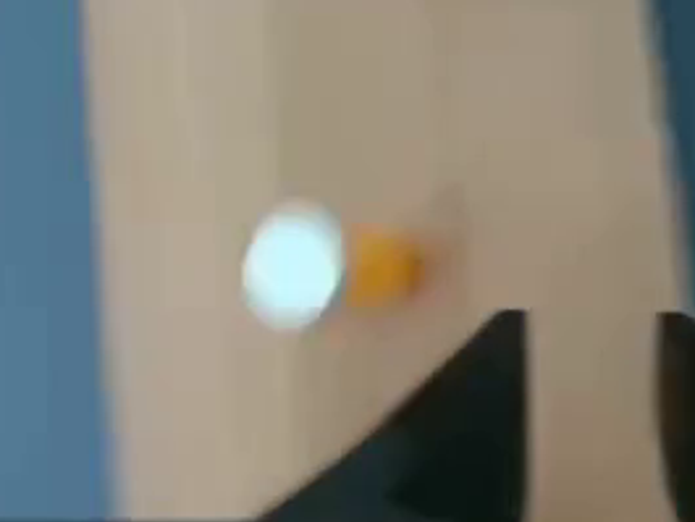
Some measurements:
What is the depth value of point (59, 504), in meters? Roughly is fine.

~0.41 meters

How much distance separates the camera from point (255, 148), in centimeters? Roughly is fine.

~30 centimeters

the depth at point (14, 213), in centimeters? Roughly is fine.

~44 centimeters

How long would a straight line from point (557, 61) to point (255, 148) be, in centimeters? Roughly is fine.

~11 centimeters

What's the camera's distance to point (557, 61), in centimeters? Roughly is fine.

~25 centimeters

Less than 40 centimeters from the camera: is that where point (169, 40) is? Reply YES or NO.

YES

